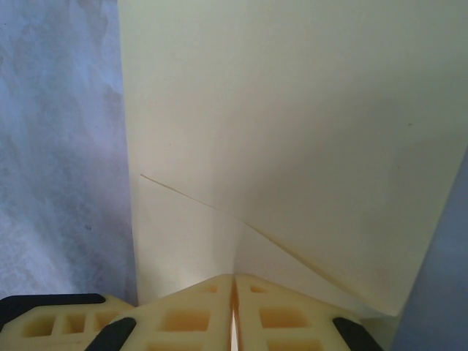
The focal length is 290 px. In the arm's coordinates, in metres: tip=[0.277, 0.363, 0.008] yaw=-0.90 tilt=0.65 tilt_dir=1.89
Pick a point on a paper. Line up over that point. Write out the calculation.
Paper: pixel (309, 118)
Where the gripper would land: (236, 287)
Offset right in the image: about 0.022 m
Offset up in the image: about 0.054 m
Image right, in the arm's axes = (cos(yaw), sin(yaw)) = (cos(-0.90), sin(-0.90)) = (0.622, -0.783)
Image up, in the arm's axes = (-sin(yaw), cos(yaw)) = (0.783, 0.622)
Move = offset right * image right + offset up * image up = 0.022 * (0.622, -0.783) + 0.054 * (0.783, 0.622) = (0.056, 0.016) m
New position = tip + move = (0.277, 0.363) + (0.056, 0.016) = (0.333, 0.379) m
Distance to move = sqrt(0.056^2 + 0.016^2) = 0.058 m
Lined up before the move (within 0.02 m)? 0.058 >= 0.02, so no
